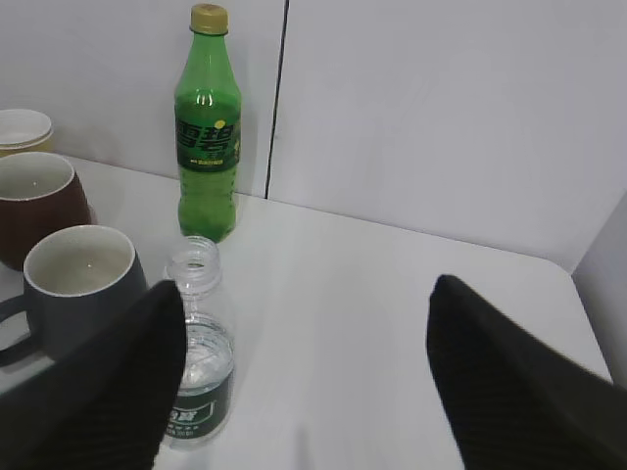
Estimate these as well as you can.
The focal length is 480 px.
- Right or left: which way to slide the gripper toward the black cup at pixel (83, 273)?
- left
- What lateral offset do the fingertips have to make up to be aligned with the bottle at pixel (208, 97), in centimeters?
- 8.7 cm left, roughly.
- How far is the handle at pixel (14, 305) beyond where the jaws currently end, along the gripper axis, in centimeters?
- 19.4 cm from the fingertips.
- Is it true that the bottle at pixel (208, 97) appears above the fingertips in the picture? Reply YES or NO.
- YES.
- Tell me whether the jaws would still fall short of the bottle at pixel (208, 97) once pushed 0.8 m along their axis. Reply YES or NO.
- NO
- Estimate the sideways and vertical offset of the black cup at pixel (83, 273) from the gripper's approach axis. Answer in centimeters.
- It's 18.4 cm left and 13.5 cm down in the gripper's frame.
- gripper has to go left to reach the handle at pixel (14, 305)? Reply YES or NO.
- YES
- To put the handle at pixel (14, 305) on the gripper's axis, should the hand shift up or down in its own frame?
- In the gripper's frame, pointing straight at the handle at pixel (14, 305) requires the gripper to move down.
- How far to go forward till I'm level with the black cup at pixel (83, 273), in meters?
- I'd say 0.251 m.
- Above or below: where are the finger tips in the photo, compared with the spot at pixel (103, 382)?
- In the photo, the finger tips are above the spot at pixel (103, 382).
